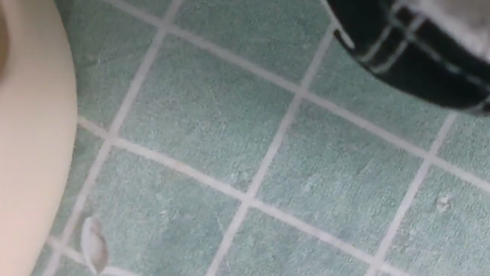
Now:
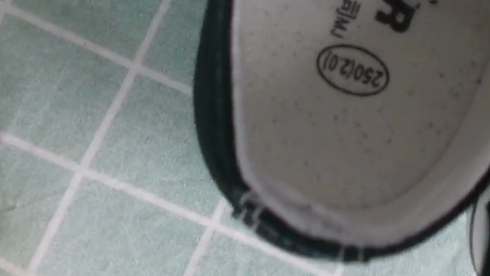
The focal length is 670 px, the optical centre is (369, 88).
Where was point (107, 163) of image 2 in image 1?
[192, 19]
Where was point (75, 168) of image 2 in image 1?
[158, 24]
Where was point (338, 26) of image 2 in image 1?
out of view
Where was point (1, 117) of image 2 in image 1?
out of view
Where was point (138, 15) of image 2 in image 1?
out of view
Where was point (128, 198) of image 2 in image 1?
[213, 59]
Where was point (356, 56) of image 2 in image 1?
out of view
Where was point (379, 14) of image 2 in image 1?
out of view
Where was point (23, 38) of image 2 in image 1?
out of view
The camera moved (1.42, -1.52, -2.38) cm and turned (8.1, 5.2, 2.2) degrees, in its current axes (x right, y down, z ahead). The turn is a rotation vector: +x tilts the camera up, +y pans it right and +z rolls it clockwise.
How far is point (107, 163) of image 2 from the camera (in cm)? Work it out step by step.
Match in image 1: (192, 19)
Lens distortion: small
Without the rotation = (192, 19) rotated by (-8.1, -5.2, -2.2) degrees = (125, 122)
Shift in y = 122 - 163 = -41 px
Pixels from centre = 122 - 88 = 34 px
Depth = (focal length · move down - pixels from centre · move ahead) / shift = (670 · (-1.52) - 34 · (-2.38)) / (-41) = (-1018.4 - (-80.92)) / (-41) = -937.48 / (-41) = 22.9 cm
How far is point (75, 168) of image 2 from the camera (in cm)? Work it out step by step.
Match in image 1: (158, 24)
Lens distortion: small
Without the rotation = (158, 24) rotated by (-8.1, -5.2, -2.2) degrees = (89, 128)
Shift in y = 128 - 168 = -40 px
Pixels from centre = 128 - 88 = 40 px
Depth = (focal length · move down - pixels from centre · move ahead) / shift = (670 · (-1.52) - 40 · (-2.38)) / (-40) = (-1018.4 - (-95.2)) / (-40) = -923.2 / (-40) = 23.1 cm
